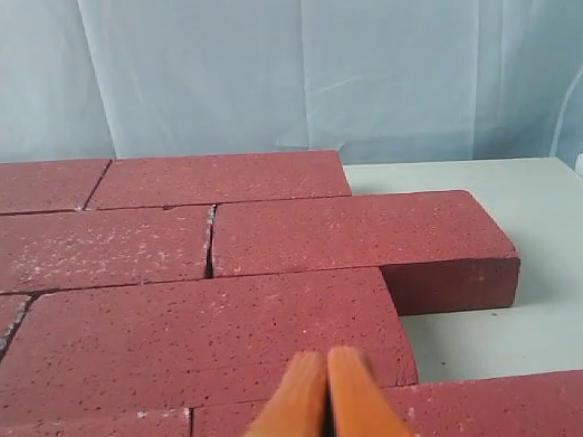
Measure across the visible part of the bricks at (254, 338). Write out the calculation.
True span ~ 23.6 cm
Edge pixels: (2, 361), (401, 325)
Span in pixels = sqrt((401 - 2)**2 + (361 - 325)**2) = 401 px
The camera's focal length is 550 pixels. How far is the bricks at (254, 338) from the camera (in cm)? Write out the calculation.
Depth = focal length * true span / span in pixels = 550 * 23.6 / 401 = 32.4 cm
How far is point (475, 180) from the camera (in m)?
0.66
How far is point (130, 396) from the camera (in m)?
0.30
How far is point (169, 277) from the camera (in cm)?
39.4
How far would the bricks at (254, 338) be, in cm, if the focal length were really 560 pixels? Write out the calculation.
Depth = focal length * true span / span in pixels = 560 * 23.6 / 401 = 33.0 cm
